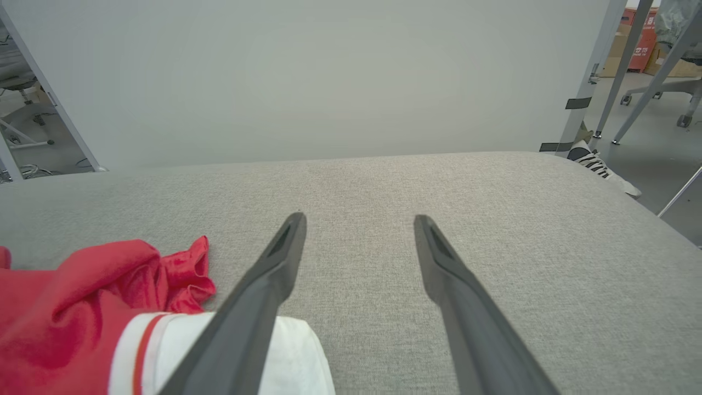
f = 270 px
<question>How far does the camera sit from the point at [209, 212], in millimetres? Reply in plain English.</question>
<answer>From where the picture was taken, the point at [209, 212] is about 297 mm away.</answer>
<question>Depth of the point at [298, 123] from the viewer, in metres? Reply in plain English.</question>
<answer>From the viewpoint of this photo, the point at [298, 123] is 0.594 m away.</answer>
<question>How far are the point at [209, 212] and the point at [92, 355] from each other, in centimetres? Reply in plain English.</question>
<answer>Straight-line distance, the point at [209, 212] to the point at [92, 355]: 20.0 cm.</answer>
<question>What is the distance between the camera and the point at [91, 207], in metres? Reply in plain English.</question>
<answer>From the viewpoint of this photo, the point at [91, 207] is 0.323 m away.</answer>
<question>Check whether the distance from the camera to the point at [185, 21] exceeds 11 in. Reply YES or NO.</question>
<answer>YES</answer>
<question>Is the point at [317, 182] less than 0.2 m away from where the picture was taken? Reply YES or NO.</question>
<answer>NO</answer>
